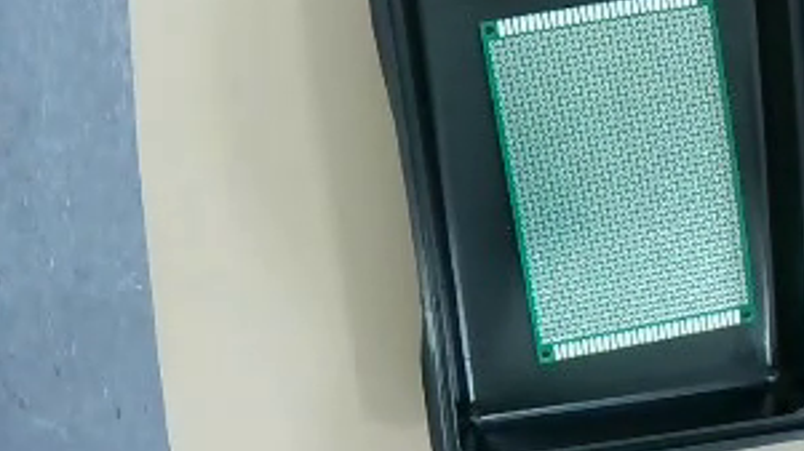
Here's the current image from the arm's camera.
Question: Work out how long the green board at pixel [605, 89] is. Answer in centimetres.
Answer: 11.8 cm

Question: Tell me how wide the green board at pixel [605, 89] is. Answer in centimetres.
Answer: 8.0 cm

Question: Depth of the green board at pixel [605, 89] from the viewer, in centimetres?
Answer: 31.9 cm

